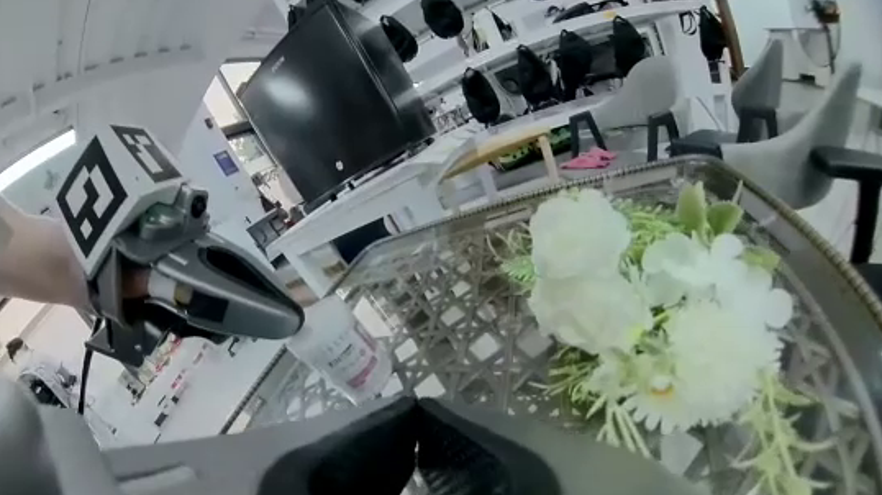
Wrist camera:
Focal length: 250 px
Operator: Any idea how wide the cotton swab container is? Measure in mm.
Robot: 54 mm
